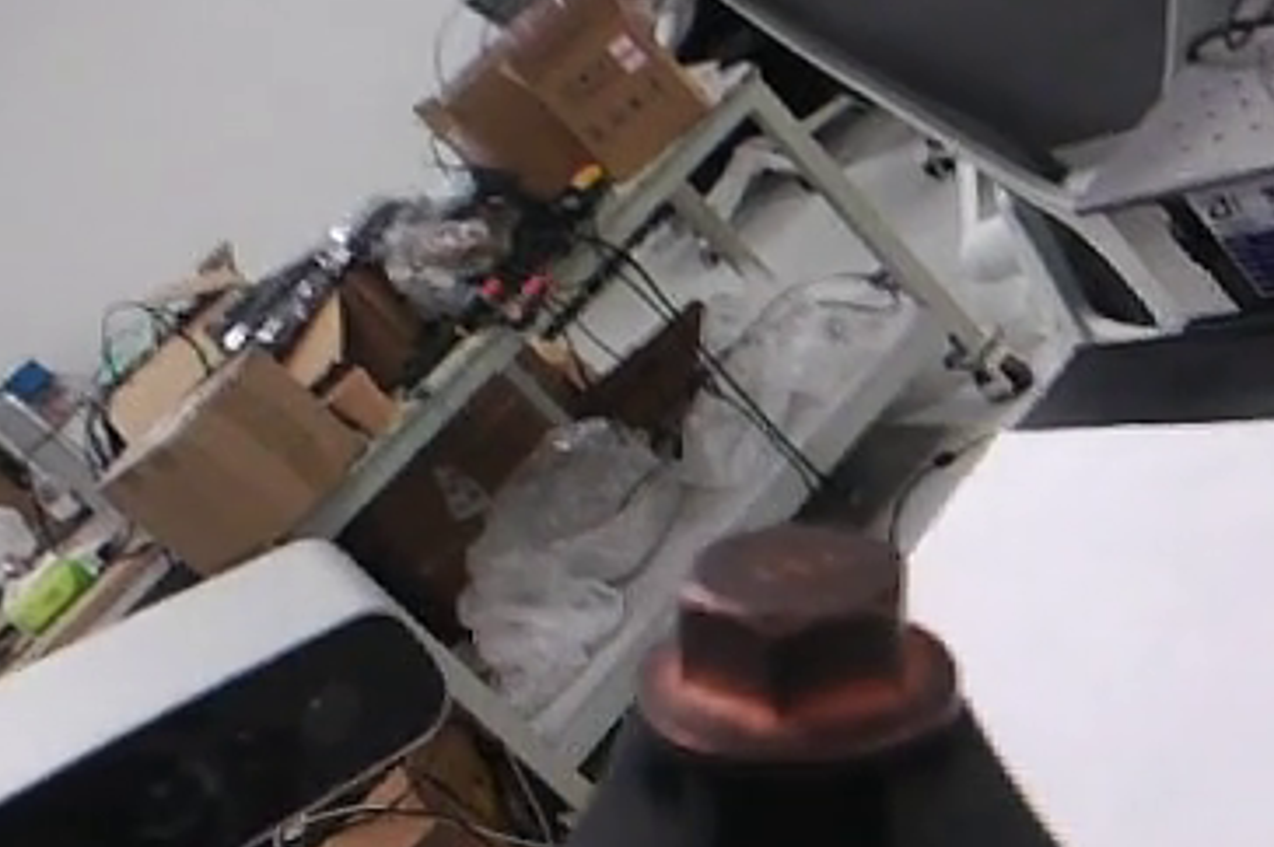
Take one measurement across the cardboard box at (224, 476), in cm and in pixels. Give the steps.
Actual size: about 30.6 cm
Edges: (159, 541), (308, 393)
Size in pixels = sqrt((308 - 159)^2 + (541 - 393)^2) = 210 px
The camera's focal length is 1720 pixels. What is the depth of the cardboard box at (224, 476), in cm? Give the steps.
Distance = focal length * actual size / size in pixels = 1720 * 30.6 / 210 = 250.6 cm
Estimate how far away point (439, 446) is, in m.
3.192
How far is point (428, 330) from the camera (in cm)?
293.2
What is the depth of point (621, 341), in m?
3.698
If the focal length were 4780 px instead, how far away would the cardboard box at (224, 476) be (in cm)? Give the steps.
Distance = focal length * actual size / size in pixels = 4780 * 30.6 / 210 = 696.5 cm
